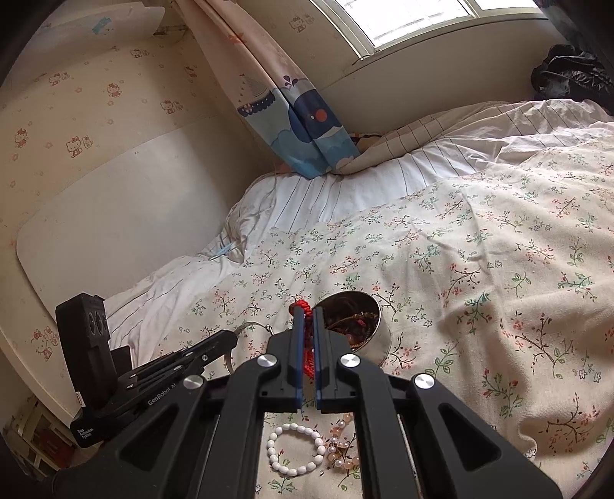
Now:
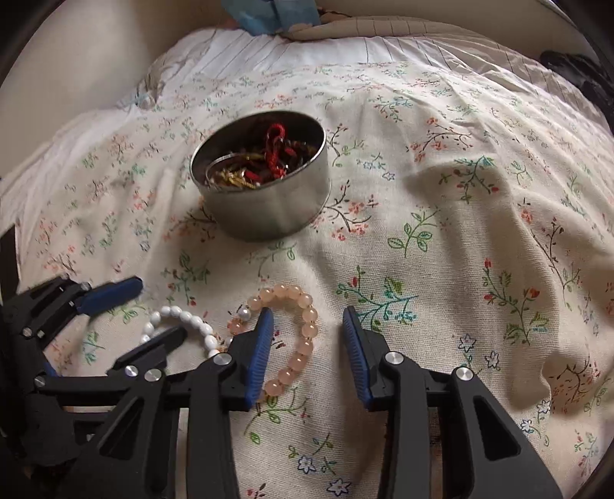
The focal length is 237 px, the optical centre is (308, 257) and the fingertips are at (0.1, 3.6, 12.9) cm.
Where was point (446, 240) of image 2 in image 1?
[461, 363]
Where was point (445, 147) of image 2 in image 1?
[461, 291]
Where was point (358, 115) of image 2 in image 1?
[404, 272]
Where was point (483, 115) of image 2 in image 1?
[491, 240]
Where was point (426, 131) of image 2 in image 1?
[450, 278]
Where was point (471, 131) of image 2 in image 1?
[480, 265]
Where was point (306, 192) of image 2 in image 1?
[374, 351]
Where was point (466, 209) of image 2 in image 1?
[472, 339]
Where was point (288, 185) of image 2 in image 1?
[363, 350]
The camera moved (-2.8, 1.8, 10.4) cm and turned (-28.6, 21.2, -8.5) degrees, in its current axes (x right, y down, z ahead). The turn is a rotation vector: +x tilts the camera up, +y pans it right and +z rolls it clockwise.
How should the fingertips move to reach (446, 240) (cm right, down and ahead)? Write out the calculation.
Same point in image 1: (461, 363)
Lens distortion: too large to triangulate
Depth by eye ≈ 12.5 cm
Right of the camera ≈ 8.3 cm
Down from the camera ≈ -1.0 cm
From the fingertips = (right, down, depth) - fingertips = (8.3, -1.0, 12.5) - (0.1, 3.6, 12.9) = (8.2, -4.6, -0.4) cm
Would closing now pinch that exact spot? no
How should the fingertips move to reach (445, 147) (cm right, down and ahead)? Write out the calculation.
Same point in image 1: (461, 291)
Lens distortion: noticeable, but triangulation still works here
With the camera's turn undone = (461, 291) rotated by (28.6, -21.2, 8.5) degrees = (362, 186)
Disparity in x = 362 - 445 = -83 px
Pixels from centre = 362 - 308 = 54 px
Depth = (focal length * move right - pixels from centre * move ahead) / disparity = (237 * (-2.8) - 54 * 10.4) / (-83) = (-663.6 - 561.6) / (-83) = -1225.2 / (-83) = 14.8 cm
Right of the camera ≈ 10.8 cm
Down from the camera ≈ -8.7 cm
From the fingertips = (right, down, depth) - fingertips = (10.8, -8.7, 14.8) - (0.1, 3.6, 12.9) = (10.7, -12.3, 1.9) cm
Would closing now pinch that exact spot? no
